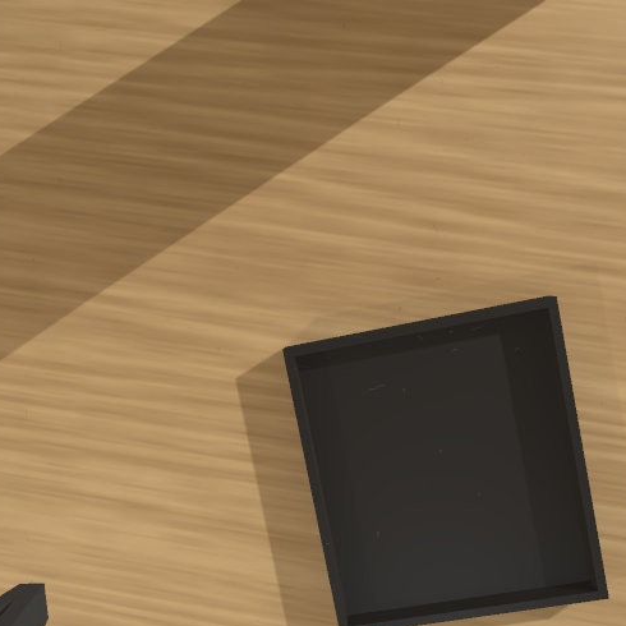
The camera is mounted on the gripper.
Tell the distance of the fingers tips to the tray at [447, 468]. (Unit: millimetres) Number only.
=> 314
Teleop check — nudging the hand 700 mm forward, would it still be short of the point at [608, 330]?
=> No
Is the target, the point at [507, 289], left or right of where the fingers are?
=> right
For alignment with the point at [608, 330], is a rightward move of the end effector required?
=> Yes
